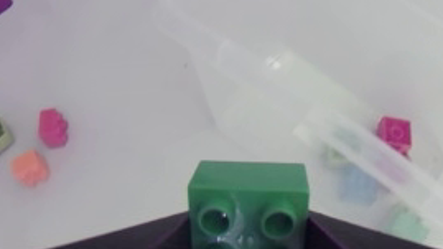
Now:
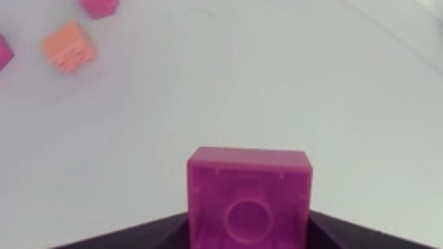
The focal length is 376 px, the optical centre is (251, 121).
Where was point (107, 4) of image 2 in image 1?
[59, 139]
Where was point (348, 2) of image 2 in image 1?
[238, 141]
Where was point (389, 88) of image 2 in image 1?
hidden
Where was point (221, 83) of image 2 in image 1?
[135, 204]
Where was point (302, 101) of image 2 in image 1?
hidden
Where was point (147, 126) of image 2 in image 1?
[81, 231]
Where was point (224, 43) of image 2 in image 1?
[140, 174]
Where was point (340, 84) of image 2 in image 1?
hidden
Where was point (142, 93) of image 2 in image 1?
[79, 207]
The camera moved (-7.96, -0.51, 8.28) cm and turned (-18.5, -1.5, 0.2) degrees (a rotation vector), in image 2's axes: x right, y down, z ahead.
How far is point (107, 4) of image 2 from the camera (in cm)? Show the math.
Match in image 1: (59, 139)
Lens distortion: too large to triangulate
Depth by eye: about 25.9 cm
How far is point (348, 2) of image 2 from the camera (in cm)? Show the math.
Match in image 1: (238, 141)
Lens distortion: too large to triangulate
Depth by eye: about 28.0 cm
